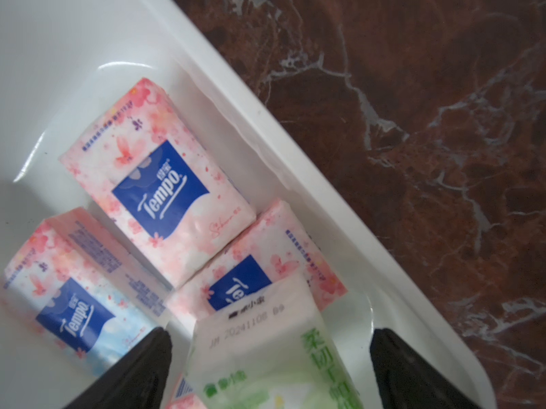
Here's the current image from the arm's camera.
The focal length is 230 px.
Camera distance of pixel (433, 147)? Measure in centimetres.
12.7 centimetres

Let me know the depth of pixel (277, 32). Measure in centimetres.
11.7 centimetres

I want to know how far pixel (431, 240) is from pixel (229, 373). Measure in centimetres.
12.8 centimetres

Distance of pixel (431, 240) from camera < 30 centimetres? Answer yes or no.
yes

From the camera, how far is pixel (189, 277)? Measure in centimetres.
10.7 centimetres

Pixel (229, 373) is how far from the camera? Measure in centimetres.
7.7 centimetres

